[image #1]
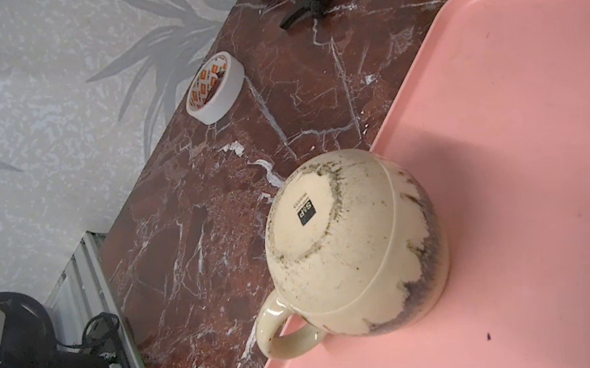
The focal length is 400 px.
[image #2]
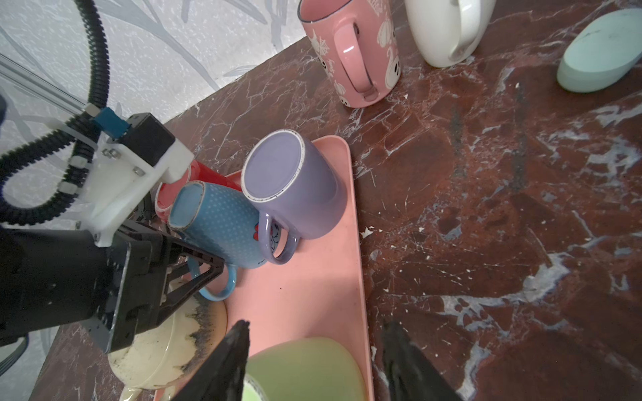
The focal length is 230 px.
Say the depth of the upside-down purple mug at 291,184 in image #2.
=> roughly 7.4 inches
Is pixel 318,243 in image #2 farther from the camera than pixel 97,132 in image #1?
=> no
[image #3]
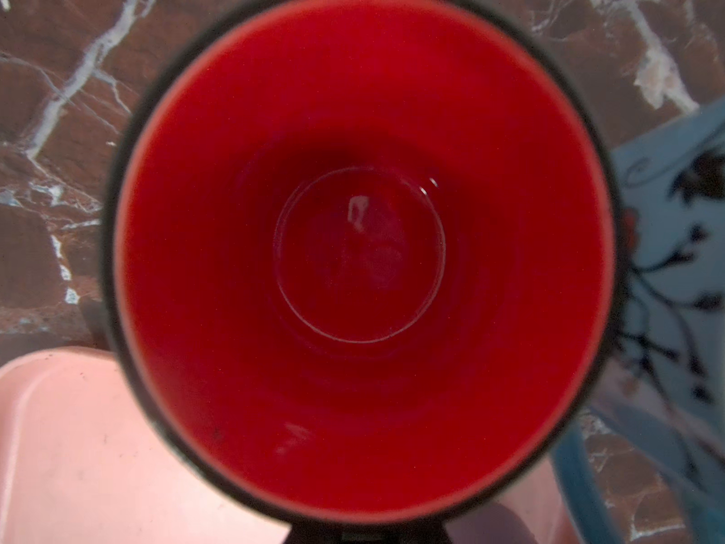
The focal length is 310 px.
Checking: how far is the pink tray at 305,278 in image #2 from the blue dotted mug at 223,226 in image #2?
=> roughly 3.9 inches
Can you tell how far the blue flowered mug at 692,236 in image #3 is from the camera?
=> roughly 1.8 inches
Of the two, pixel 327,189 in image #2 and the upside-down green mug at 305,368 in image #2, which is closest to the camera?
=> the upside-down green mug at 305,368 in image #2
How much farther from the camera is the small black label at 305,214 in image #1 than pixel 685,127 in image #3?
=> 6.2 inches
